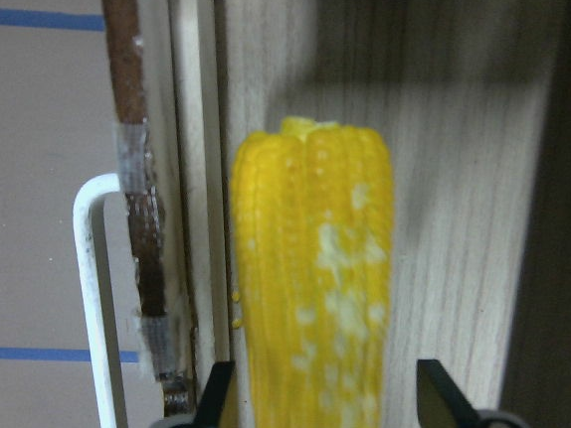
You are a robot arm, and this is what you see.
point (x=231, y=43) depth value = 188 millimetres
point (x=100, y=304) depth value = 188 millimetres
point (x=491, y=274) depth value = 216 millimetres
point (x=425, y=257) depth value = 215 millimetres
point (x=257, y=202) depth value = 133 millimetres
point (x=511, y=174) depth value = 203 millimetres
